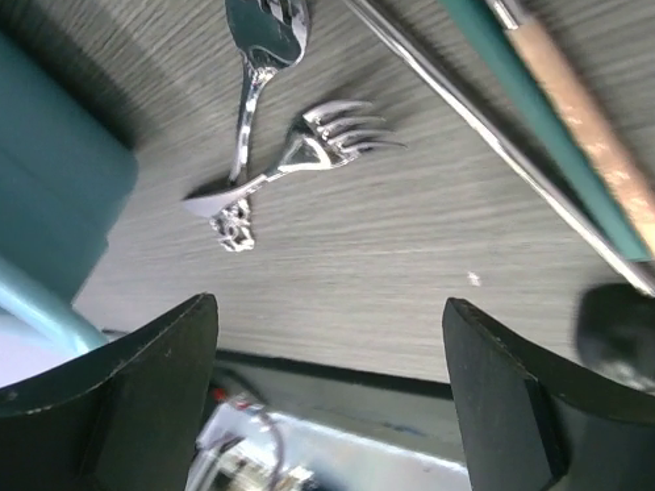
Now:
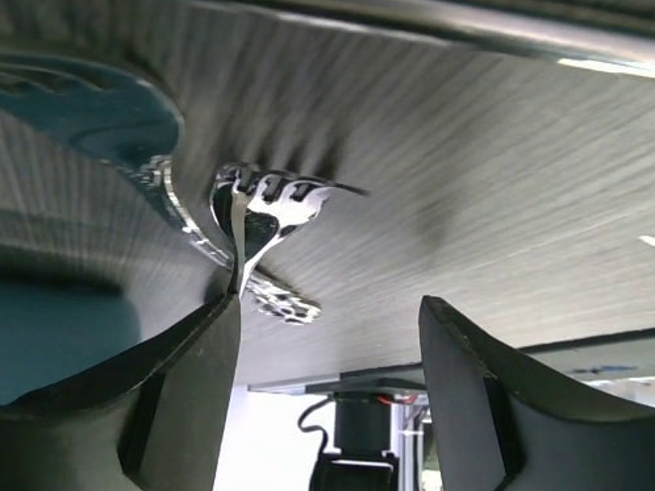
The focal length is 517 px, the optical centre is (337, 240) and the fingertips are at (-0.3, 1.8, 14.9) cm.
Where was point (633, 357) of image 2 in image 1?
[428, 420]
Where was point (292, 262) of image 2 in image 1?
[269, 189]
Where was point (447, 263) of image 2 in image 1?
[359, 240]
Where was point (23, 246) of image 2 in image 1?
[111, 75]
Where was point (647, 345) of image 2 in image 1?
[441, 408]
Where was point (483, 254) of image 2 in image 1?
[383, 242]
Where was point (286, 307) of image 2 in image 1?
[234, 226]
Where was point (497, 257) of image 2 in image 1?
[390, 249]
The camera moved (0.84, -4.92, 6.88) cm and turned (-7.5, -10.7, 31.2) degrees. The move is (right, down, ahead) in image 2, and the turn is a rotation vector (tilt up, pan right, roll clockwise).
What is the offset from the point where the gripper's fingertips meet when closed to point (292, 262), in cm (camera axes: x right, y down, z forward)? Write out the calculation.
Same point in image 1: (269, 189)
Lens distortion: small
Without the rotation = (269, 189) rotated by (7.5, 10.7, -31.2) degrees = (326, 141)
Disparity in y = 141 - 262 = -121 px
Pixels from centre = 141 - 240 = -99 px
Depth = (focal length × move down - pixels from centre × move ahead) / disparity = (517 × (-4.92) - (-99) × 6.88) / (-121) = (-2543.64 - (-681.12)) / (-121) = -1862.52 / (-121) = 15.4 cm
Right of the camera = (x - centre x) × depth / focal length = (292 - 337) × 15.4 / 517 = -1.3 cm
Down from the camera = (y - centre y) × depth / focal length = (262 - 240) × 15.4 / 517 = 0.7 cm
Offset = (right, down, depth) - fingertips = (-1.3, 0.7, 15.4) - (-0.3, 1.8, 14.9) = (-1.0, -1.1, 0.5) cm
Between the fingers? maybe
